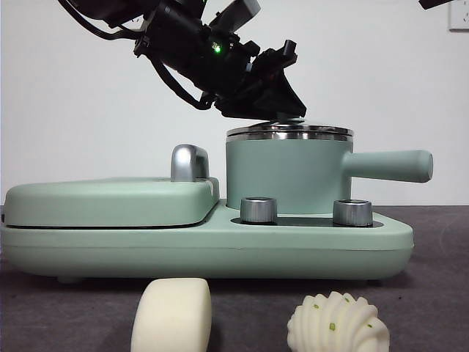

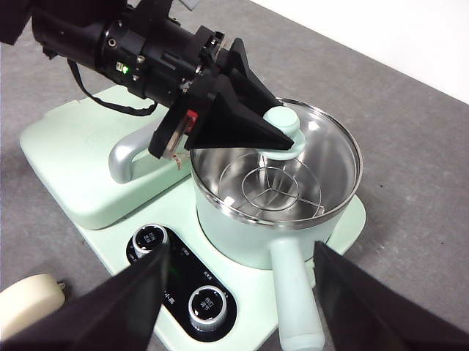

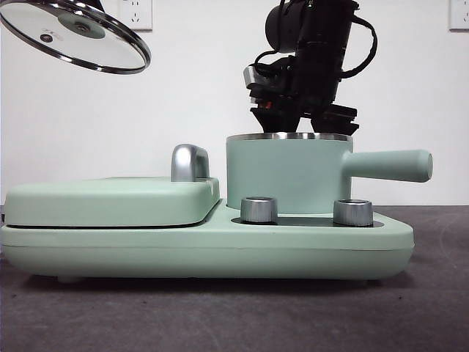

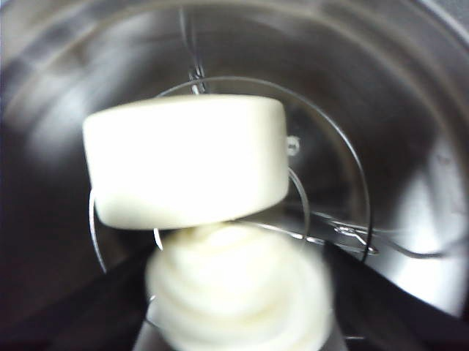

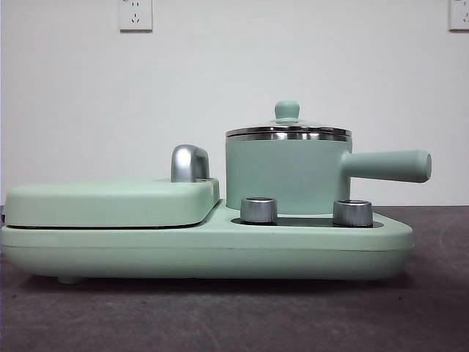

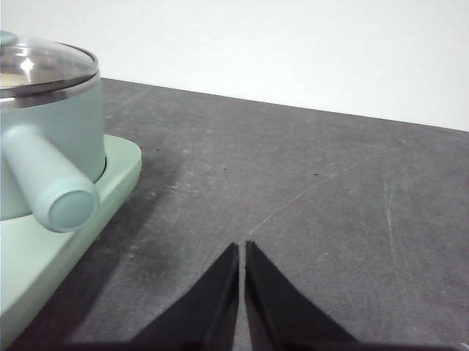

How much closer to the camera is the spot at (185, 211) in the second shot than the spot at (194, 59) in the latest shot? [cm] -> 33.6 centimeters.
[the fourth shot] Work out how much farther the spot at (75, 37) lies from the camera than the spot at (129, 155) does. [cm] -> 6.7 centimeters.
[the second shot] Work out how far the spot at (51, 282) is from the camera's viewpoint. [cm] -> 33.8 centimeters.
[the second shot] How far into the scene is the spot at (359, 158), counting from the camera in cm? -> 29.8 centimeters.
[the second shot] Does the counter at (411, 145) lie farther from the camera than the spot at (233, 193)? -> Yes.
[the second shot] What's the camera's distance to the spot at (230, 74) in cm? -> 27.7 centimeters.
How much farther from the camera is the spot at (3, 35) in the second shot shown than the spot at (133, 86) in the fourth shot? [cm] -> 4.8 centimeters.
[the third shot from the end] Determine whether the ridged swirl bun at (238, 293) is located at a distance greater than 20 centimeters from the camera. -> No.
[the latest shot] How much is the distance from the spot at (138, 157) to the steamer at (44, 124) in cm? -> 12.2 centimeters.
